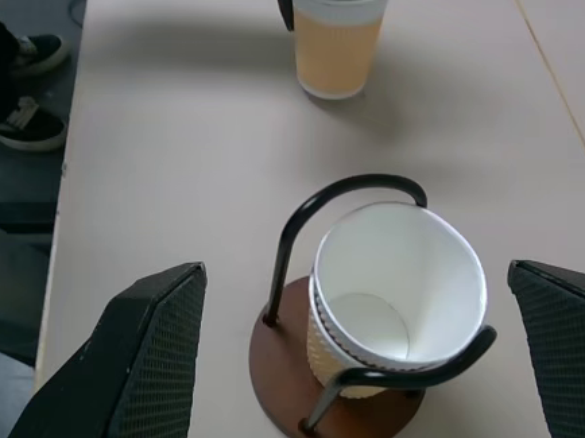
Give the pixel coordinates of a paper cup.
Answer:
(396, 293)

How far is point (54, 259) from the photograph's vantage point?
33.2cm

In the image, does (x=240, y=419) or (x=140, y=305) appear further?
(x=240, y=419)

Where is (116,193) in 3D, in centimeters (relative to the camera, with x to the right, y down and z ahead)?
(-11.7, -1.7, 35.9)

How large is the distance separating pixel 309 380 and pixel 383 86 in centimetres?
24.8

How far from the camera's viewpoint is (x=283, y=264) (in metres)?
0.246

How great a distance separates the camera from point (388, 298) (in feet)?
0.965

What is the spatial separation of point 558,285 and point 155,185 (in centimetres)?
31.2

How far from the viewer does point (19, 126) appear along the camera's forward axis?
1.226 m

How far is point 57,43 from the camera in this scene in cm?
138.0

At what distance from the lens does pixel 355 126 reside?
0.410 metres

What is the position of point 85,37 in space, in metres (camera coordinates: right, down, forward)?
(-0.166, -0.146, 0.430)

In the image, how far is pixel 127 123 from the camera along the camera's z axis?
0.389 m

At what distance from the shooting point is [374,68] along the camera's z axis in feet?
1.450

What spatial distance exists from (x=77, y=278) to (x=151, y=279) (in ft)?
0.849

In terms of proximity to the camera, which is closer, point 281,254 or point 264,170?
point 281,254

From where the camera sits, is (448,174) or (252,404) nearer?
(252,404)

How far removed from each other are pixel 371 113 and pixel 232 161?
0.385 feet
